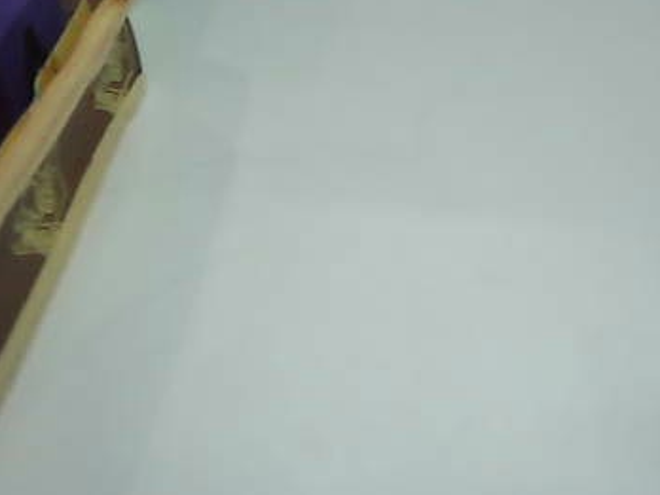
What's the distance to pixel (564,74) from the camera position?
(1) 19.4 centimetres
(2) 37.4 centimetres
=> 2
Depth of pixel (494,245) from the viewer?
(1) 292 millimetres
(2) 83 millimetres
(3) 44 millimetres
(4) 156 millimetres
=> 1
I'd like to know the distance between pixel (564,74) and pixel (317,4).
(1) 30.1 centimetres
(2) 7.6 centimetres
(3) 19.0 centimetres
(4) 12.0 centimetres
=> 4
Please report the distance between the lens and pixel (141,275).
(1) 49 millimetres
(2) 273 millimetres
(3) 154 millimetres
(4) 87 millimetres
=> 2
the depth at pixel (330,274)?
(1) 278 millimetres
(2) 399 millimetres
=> 1
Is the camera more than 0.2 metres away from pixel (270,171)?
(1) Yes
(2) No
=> 1
